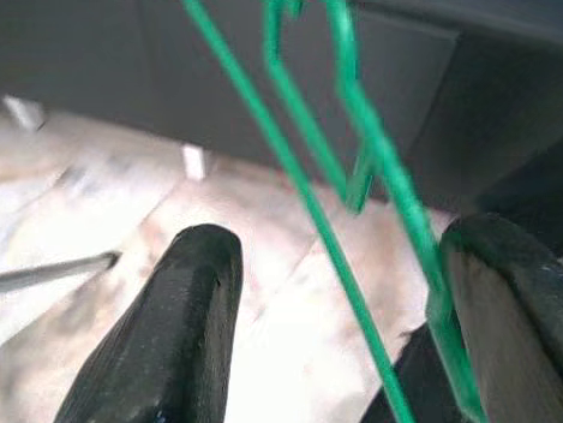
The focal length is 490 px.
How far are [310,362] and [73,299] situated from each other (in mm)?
421

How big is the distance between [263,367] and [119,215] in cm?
39.7

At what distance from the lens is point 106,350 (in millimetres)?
64

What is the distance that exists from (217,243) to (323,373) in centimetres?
76.6

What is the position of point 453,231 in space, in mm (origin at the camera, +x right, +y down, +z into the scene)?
(33, 4, 90)

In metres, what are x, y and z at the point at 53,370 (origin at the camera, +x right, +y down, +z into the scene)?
(-0.366, 0.256, 0.802)

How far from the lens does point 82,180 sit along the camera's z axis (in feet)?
3.206

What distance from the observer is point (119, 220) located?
93.6cm

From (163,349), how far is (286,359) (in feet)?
2.575

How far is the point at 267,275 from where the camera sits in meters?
0.886

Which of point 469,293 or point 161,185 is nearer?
point 469,293

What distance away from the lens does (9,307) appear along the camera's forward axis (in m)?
0.851

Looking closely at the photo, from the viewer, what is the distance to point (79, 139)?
40.45 inches

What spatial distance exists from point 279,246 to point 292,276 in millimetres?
65

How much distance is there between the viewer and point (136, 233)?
92.2cm

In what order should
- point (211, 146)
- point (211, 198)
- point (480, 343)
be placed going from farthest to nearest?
1. point (211, 198)
2. point (211, 146)
3. point (480, 343)

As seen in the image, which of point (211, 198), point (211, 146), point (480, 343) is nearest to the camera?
point (480, 343)

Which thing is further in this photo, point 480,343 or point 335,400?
point 335,400

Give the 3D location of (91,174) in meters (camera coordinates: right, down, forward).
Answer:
(-0.374, -0.073, 0.986)

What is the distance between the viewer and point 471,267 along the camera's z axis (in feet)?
0.270

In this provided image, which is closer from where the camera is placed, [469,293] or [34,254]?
[469,293]

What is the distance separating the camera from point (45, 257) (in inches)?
35.16

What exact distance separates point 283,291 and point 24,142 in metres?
0.618
